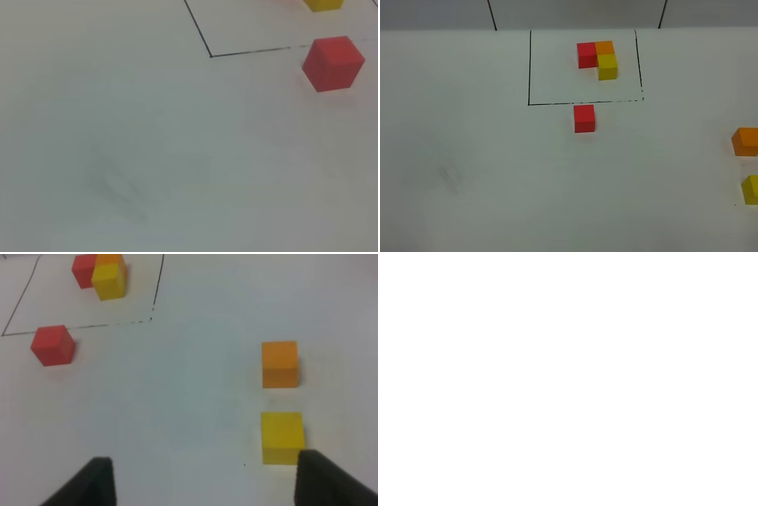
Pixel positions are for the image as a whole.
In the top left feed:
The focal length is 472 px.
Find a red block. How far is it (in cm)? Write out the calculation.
Location: (333, 62)
Opposite edges: (302, 67), (364, 61)
Size in the image = √((364 − 302)² + (67 − 61)²) = 62 px
Actual size ≈ 5.9 cm
Depth = focal length × actual size / size in the image = 472 × 5.9 / 62 = 44.9 cm
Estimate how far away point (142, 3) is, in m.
0.52
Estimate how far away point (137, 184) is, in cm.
38.1
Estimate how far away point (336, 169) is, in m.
0.41
